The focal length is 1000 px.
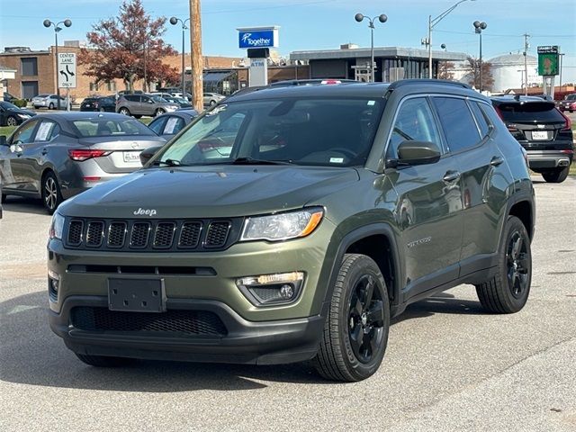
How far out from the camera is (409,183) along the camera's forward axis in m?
6.47

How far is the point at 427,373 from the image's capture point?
6016mm

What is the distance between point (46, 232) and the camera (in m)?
13.6

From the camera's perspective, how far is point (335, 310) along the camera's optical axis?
18.0ft

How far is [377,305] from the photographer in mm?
5969

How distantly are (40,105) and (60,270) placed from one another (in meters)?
75.8

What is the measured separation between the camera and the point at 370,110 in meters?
6.64

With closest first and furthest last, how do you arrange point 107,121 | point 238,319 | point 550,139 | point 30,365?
point 238,319, point 30,365, point 107,121, point 550,139

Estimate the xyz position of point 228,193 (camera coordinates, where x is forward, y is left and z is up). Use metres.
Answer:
(5.53, 0.33, 0.12)

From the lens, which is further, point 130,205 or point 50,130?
point 50,130

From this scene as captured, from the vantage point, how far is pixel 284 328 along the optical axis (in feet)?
17.4

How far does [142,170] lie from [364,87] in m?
1.64

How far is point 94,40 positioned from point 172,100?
18986 millimetres

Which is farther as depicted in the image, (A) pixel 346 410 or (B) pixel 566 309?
(B) pixel 566 309

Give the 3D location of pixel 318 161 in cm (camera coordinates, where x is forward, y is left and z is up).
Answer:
(635, -19, 35)

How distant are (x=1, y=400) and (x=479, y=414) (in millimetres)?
2650

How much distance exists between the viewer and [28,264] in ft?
35.6

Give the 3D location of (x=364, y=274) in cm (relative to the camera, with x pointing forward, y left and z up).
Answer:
(577, -44, -34)

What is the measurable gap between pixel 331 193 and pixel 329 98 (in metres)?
1.37

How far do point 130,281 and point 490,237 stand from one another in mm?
3206

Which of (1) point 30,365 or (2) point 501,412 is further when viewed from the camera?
(1) point 30,365

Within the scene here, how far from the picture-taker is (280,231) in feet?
17.4

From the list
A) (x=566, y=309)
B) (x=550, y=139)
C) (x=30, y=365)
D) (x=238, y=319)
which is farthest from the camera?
(x=550, y=139)
